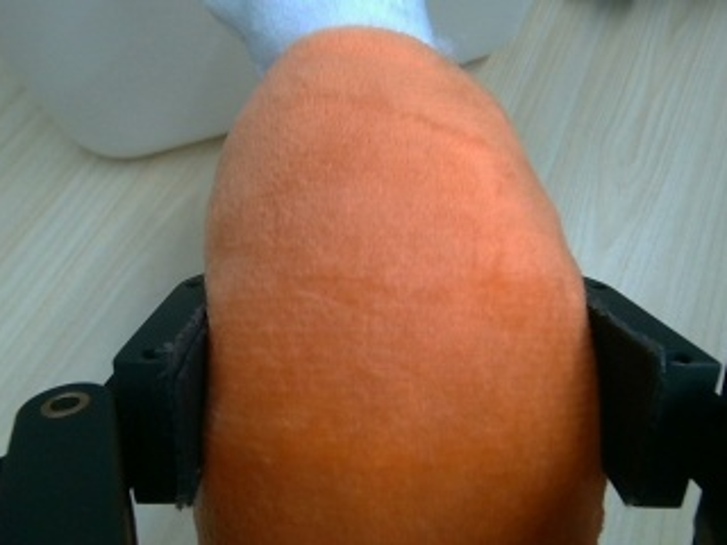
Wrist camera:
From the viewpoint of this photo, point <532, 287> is 7 cm away.
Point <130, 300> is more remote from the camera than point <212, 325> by 14 cm.
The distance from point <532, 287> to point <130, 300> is 19 cm.
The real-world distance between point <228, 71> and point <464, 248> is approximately 17 cm.
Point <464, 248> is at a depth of 7 cm.
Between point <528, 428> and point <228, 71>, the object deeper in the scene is point <228, 71>.
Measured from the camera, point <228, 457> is 7 cm away.
